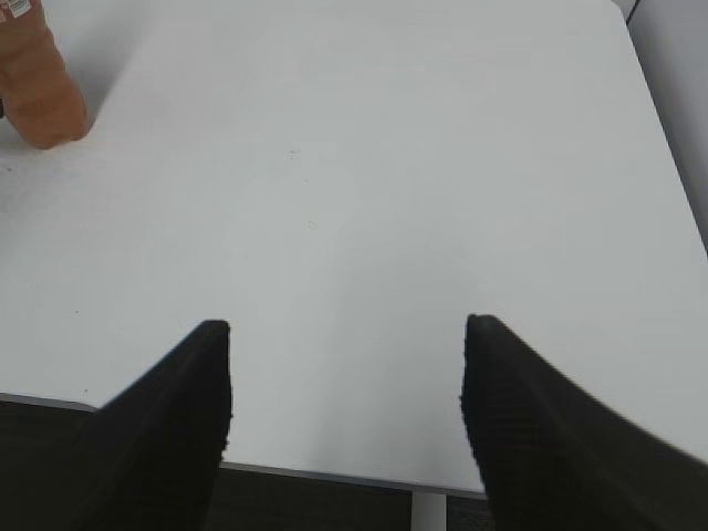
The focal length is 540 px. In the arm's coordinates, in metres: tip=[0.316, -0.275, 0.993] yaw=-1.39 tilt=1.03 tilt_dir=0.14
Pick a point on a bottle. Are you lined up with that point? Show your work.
Bottle: pixel (45, 107)
Where the gripper would land if lowered vertically: (321, 526)
Error right in the picture ≈ -0.225 m
Error up in the picture ≈ 0.298 m
Picture right, in the arm's axes = (cos(yaw), sin(yaw)) = (cos(-1.39), sin(-1.39)) = (0.180, -0.984)
Picture up, in the arm's axes = (-sin(yaw), cos(yaw)) = (0.984, 0.180)
Move = error right * picture right + error up * picture up = -0.225 * (0.180, -0.984) + 0.298 * (0.984, 0.180) = (0.253, 0.275) m
Target = tip + move = (0.316, -0.275) + (0.253, 0.275) = (0.569, 0.000) m
Distance to move = sqrt(0.253^2 + 0.275^2) = 0.374 m
Lined up (within 0.02 m)? 0.374 >= 0.02, so no
